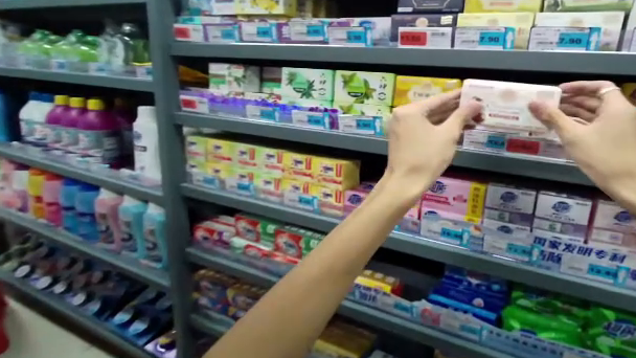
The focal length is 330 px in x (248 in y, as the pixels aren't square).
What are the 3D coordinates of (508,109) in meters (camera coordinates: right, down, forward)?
(0.179, -0.087, 0.276)

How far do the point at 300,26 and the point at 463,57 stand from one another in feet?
0.914

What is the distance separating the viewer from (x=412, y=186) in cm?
28.2

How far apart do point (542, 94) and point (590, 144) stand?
0.082 meters

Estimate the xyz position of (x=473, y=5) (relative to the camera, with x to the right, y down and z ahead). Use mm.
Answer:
(178, -287, 337)

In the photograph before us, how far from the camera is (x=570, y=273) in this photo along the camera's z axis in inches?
14.99

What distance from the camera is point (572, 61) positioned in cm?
28.3

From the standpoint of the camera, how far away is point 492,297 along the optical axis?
0.533 m

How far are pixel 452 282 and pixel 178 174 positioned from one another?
0.631 m

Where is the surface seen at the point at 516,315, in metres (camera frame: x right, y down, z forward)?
(0.292, 0.281, 0.477)

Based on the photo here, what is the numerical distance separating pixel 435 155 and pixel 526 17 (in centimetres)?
26.1

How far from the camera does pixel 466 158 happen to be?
38.9 cm

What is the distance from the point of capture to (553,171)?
12.66 inches

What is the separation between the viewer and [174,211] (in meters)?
0.903

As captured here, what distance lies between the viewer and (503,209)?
0.420 metres

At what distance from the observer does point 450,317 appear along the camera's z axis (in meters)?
0.532
